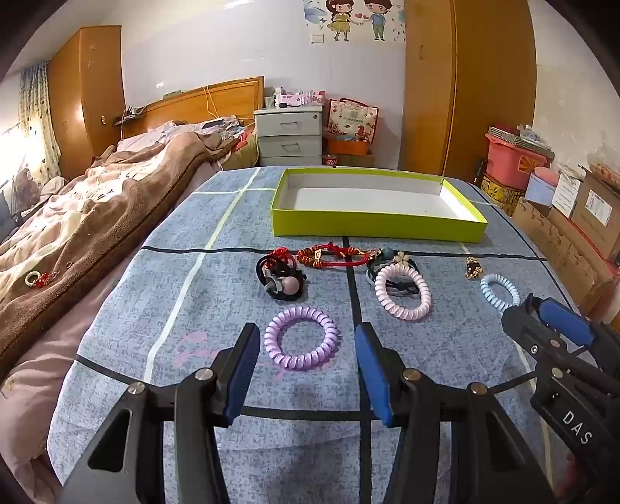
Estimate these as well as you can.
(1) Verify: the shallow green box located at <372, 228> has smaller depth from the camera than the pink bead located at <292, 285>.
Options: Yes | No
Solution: No
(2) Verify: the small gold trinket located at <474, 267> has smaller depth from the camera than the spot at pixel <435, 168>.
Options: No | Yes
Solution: Yes
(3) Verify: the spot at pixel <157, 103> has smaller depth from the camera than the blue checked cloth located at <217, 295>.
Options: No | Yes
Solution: No
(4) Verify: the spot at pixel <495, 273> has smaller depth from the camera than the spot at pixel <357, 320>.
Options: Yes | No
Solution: No
